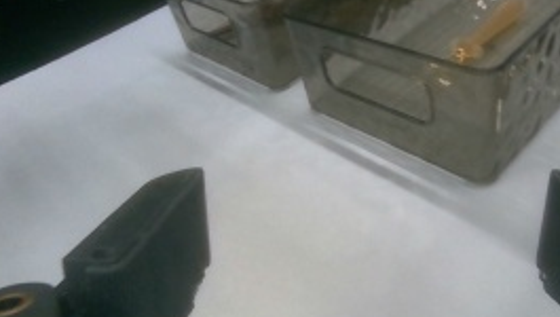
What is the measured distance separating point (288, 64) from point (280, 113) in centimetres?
4.3

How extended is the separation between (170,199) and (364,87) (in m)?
0.221

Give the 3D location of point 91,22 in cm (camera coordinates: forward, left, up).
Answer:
(97.1, 37.4, 27.4)

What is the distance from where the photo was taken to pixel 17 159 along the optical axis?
15.72 inches

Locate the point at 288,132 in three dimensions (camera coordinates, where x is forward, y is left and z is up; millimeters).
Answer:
(331, -7, 19)

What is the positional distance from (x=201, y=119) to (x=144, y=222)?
0.303m

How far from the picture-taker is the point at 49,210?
13.30 inches

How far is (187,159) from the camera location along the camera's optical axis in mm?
339

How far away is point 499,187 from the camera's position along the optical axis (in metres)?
0.243

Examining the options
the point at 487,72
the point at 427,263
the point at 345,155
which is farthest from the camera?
the point at 345,155

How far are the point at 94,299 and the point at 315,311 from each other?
170 mm

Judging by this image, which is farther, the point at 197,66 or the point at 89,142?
the point at 197,66

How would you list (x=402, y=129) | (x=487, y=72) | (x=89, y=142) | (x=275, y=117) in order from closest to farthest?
(x=487, y=72) → (x=402, y=129) → (x=275, y=117) → (x=89, y=142)

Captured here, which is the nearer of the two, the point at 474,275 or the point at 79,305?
the point at 79,305

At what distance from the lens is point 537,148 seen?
0.834 ft

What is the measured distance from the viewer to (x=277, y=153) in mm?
317

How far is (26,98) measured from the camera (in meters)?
0.479

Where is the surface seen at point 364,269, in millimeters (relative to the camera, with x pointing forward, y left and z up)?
(229, -43, -56)

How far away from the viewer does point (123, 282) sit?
6.5 centimetres

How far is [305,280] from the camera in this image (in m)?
0.235

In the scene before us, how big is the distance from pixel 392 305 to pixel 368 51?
132 mm

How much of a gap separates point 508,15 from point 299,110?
183 mm

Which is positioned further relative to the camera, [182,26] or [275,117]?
[182,26]
